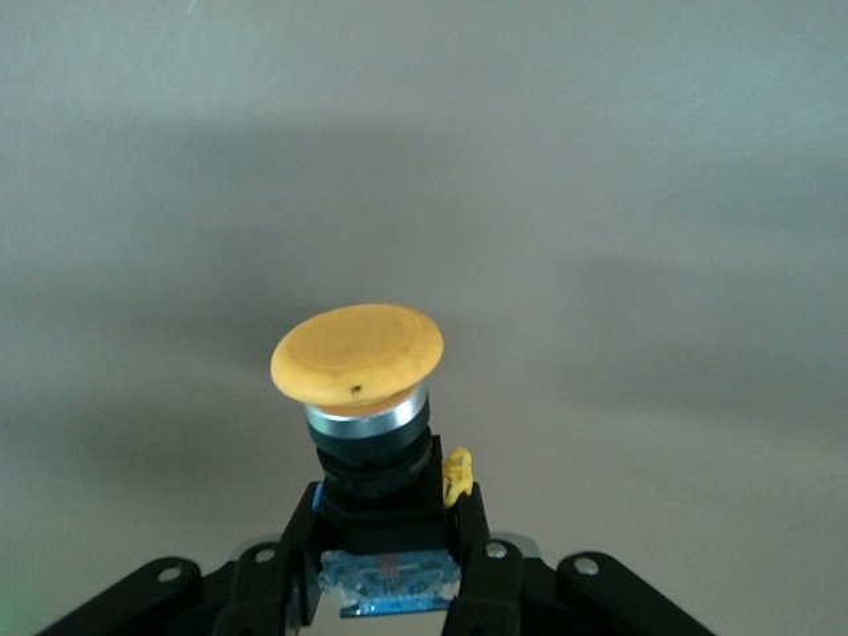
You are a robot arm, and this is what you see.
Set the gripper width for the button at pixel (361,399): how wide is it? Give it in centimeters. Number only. 3.9
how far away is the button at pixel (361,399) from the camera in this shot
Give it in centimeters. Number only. 10.8
